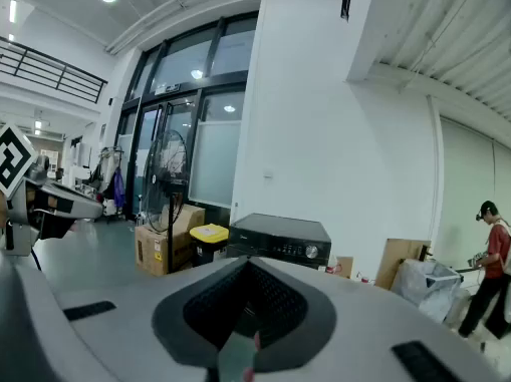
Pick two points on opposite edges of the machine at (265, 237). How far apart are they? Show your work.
Physical size ≈ 58.9 cm
Edges: (228, 232), (331, 247)
Apparent size = sqrt((331 - 228)^2 + (247 - 232)^2) = 104 px
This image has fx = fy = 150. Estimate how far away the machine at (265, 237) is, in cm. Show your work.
Distance from the camera = focal length * physical size / apparent size = 150 * 58.9 / 104 = 85.0 cm
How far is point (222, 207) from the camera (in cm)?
213.0
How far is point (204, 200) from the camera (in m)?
2.252
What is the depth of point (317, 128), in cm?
144.4
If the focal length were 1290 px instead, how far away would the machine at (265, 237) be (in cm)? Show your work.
Distance from the camera = focal length * physical size / apparent size = 1290 * 58.9 / 104 = 730.6 cm
